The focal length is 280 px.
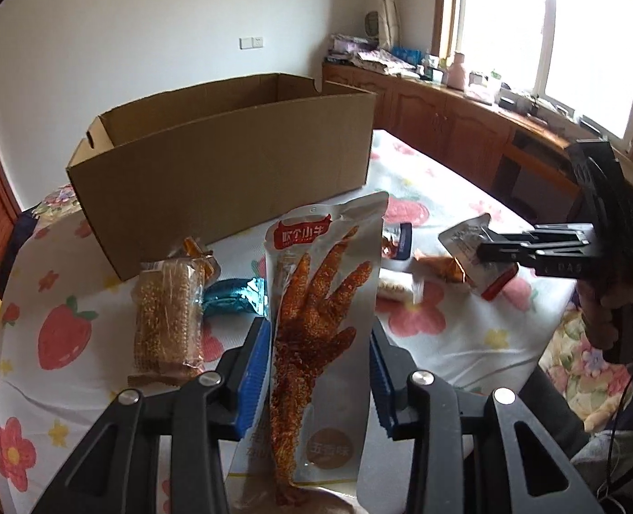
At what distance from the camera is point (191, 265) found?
18.8 centimetres

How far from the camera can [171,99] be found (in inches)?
12.73

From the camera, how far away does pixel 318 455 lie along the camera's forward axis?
0.088 metres

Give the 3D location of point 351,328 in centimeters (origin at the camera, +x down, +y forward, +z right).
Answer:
(2.8, 10.7, 1.4)

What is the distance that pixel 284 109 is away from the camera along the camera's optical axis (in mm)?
215

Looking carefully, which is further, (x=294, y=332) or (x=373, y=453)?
(x=373, y=453)

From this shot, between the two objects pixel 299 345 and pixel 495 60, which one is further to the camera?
pixel 495 60

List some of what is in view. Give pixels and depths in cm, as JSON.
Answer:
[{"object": "long silver chicken-foot snack pack", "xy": [320, 315], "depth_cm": 11.1}, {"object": "sesame bar", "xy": [167, 315], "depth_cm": 16.3}, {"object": "teal packet", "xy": [235, 299], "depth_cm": 19.7}, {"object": "open cardboard box", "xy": [228, 150], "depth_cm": 21.1}, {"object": "wooden cabinet", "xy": [448, 123], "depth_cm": 124.3}]

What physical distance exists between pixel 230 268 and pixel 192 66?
72.55 inches

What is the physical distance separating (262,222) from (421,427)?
25.3 centimetres

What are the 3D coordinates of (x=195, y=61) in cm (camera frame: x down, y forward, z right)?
(-126.5, 136.9, -79.1)

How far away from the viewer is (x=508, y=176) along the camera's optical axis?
3.766ft

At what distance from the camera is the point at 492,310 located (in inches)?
8.28

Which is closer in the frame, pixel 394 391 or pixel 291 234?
pixel 394 391

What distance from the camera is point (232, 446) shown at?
13.3cm

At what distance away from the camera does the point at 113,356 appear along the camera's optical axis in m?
0.165

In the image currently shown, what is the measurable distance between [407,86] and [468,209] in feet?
4.602

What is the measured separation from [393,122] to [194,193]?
5.476 ft
